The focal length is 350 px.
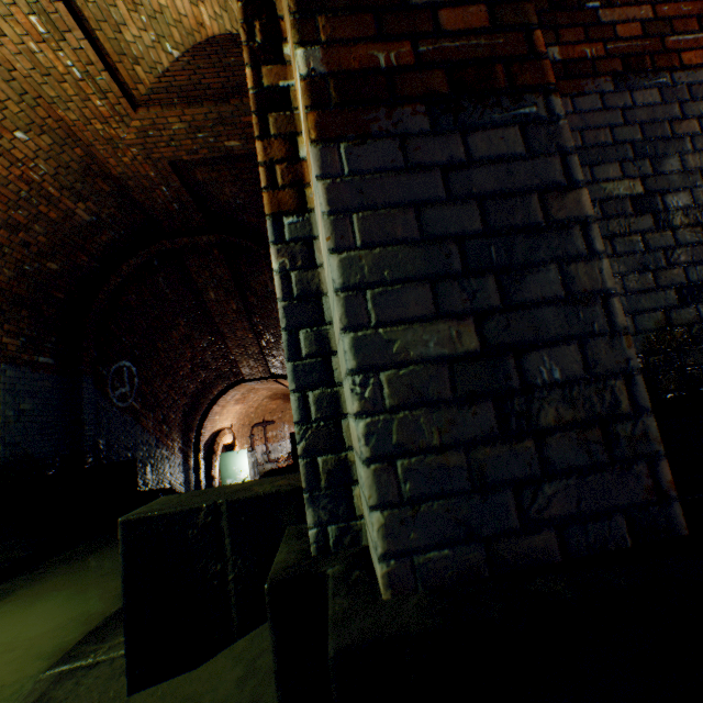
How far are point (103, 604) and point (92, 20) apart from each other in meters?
4.84

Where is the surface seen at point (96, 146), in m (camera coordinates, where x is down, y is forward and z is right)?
(-2.62, 4.49, -3.26)

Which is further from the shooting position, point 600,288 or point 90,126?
point 90,126

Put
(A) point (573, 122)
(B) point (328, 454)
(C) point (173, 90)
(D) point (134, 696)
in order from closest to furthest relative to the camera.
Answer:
(B) point (328, 454) < (D) point (134, 696) < (A) point (573, 122) < (C) point (173, 90)

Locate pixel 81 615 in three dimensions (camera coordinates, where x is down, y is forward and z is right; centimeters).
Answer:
(160, 213, -163)

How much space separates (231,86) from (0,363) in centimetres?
479

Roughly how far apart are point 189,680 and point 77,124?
5512 millimetres

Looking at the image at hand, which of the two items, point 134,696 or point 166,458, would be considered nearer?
point 134,696

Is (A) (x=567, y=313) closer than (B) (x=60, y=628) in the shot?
Yes

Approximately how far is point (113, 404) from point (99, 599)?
19.4 feet

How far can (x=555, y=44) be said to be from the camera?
5.74 feet

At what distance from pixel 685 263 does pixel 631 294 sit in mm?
328

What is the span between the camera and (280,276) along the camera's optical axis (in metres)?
1.08

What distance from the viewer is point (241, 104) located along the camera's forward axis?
4.25m

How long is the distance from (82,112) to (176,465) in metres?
8.28

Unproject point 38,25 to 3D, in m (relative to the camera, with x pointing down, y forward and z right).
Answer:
(-2.91, 3.14, -2.79)

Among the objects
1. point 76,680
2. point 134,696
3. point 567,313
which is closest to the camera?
point 567,313

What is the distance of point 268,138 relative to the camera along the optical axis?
1.16 meters

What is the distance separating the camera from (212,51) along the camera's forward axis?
11.1 feet

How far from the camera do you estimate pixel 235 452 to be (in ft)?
45.4

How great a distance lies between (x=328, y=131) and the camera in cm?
85

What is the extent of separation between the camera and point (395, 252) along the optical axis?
0.81 meters

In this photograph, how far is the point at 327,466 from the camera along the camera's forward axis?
100 centimetres
